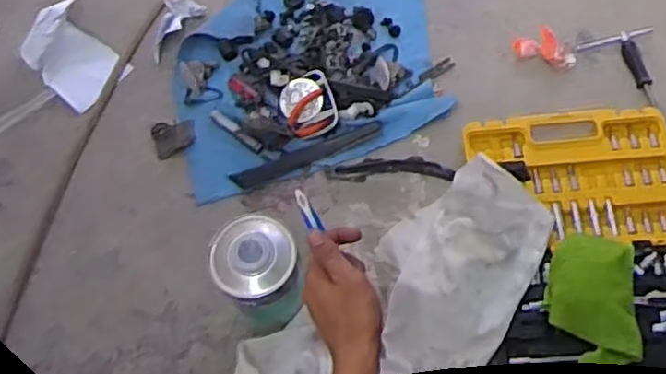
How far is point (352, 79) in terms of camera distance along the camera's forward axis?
3.493ft

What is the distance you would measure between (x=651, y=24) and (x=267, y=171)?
24.18 inches

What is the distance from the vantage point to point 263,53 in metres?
1.099

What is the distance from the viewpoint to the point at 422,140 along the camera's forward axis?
1.034m

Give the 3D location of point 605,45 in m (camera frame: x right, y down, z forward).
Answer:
(0.407, -0.211, 1.070)

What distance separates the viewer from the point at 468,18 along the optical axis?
1118 millimetres

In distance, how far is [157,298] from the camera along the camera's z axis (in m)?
0.950

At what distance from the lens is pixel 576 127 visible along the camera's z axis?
1002 millimetres

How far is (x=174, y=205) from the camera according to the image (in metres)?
1.007

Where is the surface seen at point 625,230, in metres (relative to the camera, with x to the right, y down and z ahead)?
(0.383, 0.057, 0.937)

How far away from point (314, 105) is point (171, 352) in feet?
1.298

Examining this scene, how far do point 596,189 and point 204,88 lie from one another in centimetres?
58.4

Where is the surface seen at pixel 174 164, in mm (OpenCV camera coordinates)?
(-236, -34, 1069)

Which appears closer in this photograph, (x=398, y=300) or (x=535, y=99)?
(x=398, y=300)

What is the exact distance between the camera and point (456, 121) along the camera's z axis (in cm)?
103.8

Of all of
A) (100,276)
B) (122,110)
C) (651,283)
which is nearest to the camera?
(651,283)

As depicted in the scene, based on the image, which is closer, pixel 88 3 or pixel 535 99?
pixel 535 99

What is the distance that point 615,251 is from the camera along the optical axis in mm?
848

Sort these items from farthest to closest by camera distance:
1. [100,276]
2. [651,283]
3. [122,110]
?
1. [122,110]
2. [100,276]
3. [651,283]

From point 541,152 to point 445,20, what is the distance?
0.276 metres

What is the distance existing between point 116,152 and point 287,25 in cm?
32.9

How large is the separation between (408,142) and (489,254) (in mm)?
225

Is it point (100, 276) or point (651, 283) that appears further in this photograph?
point (100, 276)
